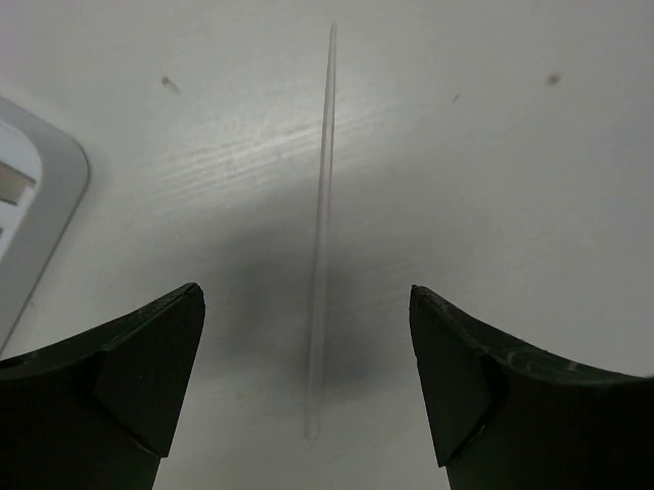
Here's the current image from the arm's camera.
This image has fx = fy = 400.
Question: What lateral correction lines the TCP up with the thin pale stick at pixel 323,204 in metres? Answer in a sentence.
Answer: The horizontal offset in the image from the tool tip to the thin pale stick at pixel 323,204 is 0.007 metres right.

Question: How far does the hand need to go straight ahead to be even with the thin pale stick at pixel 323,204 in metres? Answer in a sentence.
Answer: The axial distance from the jaws to the thin pale stick at pixel 323,204 is 0.079 metres.

